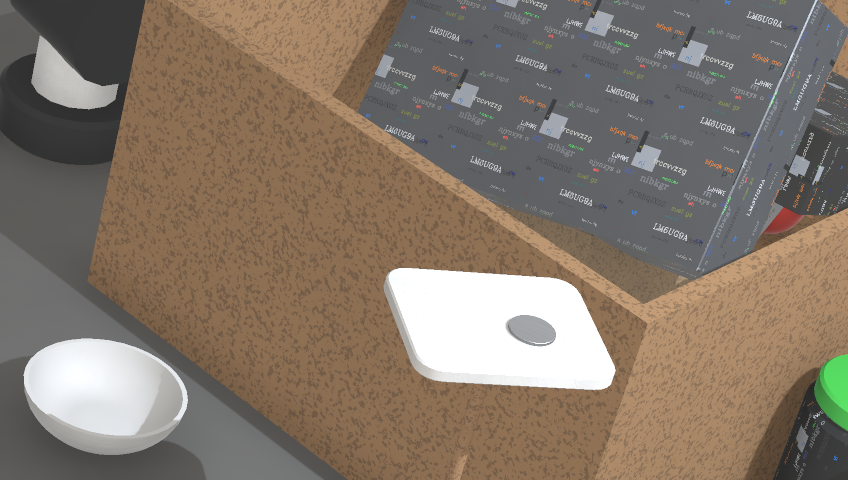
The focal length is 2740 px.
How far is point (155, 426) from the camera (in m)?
1.656
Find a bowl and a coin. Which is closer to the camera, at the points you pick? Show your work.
Bowl: at (104, 395), depth ≈ 167.7 cm
Coin: at (532, 330), depth ≈ 140.7 cm
Depths: 140.7 < 167.7
Closer to the camera: coin
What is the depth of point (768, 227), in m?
2.021
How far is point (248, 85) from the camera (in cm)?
163.7
